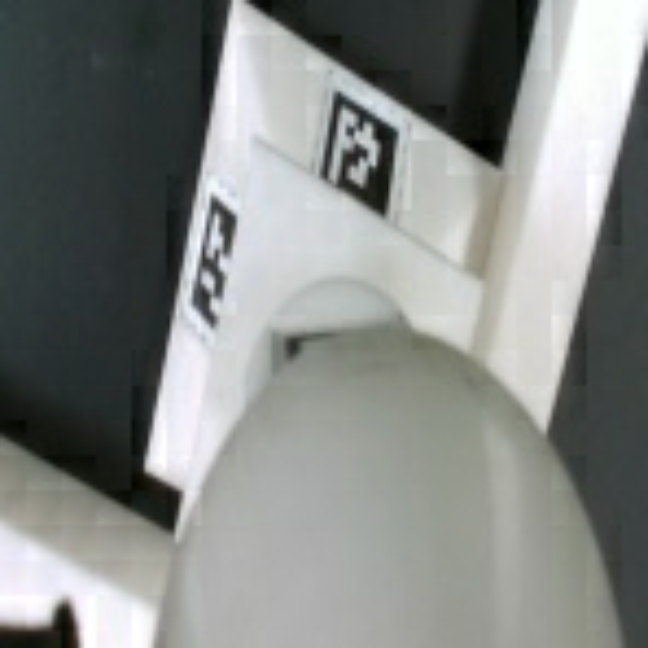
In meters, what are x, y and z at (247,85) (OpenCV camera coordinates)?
(-0.022, -0.039, 0.200)

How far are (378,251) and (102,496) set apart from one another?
11.2 cm

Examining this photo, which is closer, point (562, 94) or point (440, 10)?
point (562, 94)

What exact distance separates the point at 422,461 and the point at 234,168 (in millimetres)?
126

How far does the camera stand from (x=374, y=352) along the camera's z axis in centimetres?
9.0

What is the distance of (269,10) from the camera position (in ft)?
0.675

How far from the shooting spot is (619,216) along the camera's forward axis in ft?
0.714

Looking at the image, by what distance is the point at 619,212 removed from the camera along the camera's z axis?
0.713 feet

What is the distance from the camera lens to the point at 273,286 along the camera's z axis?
154 mm

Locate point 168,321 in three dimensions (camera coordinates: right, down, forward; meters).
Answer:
(-0.048, 0.000, 0.217)

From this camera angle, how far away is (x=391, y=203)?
202 mm

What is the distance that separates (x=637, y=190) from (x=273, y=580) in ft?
0.581

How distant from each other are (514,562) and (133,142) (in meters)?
0.159

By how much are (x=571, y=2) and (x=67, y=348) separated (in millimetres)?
158

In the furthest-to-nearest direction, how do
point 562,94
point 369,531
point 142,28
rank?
point 142,28 → point 562,94 → point 369,531

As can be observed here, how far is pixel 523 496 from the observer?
0.082 metres

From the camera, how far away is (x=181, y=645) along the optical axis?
0.274 feet

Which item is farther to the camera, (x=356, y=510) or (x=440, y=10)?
(x=440, y=10)

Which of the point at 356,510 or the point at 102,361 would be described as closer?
the point at 356,510

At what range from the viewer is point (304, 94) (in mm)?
202

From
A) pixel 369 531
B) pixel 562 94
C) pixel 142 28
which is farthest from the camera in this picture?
pixel 142 28

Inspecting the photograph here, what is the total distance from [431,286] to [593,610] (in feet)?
0.261

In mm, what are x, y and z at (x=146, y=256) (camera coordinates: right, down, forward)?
(-54, -12, 214)
